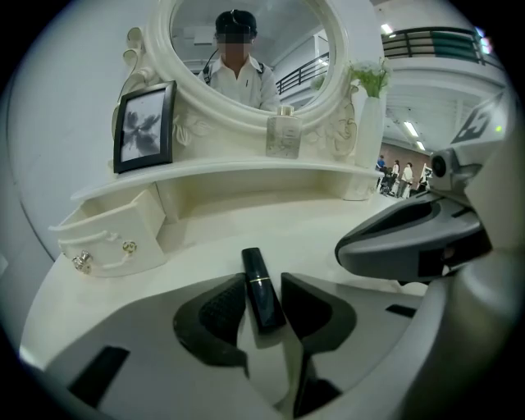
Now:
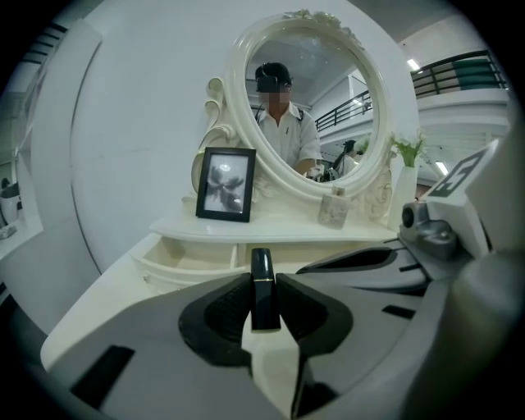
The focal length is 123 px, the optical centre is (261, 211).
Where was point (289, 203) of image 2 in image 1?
[229, 140]
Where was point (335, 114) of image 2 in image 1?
[299, 73]
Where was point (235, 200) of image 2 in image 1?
[153, 142]
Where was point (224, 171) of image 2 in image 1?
[139, 112]
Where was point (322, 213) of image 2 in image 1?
[269, 141]
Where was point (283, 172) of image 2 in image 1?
[213, 101]
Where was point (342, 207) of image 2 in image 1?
[291, 128]
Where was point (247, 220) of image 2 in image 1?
[169, 161]
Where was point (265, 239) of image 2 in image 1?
[184, 173]
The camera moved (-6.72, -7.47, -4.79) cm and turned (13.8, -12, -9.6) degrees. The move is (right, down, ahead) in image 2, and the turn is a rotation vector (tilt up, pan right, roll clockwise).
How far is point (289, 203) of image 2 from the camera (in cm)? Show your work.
In image 1: (229, 140)
Lens distortion: too large to triangulate
Depth by eye ≈ 32.4 cm
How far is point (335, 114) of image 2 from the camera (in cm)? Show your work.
In image 1: (299, 73)
Lens distortion: too large to triangulate
Depth by eye ≈ 342.4 cm
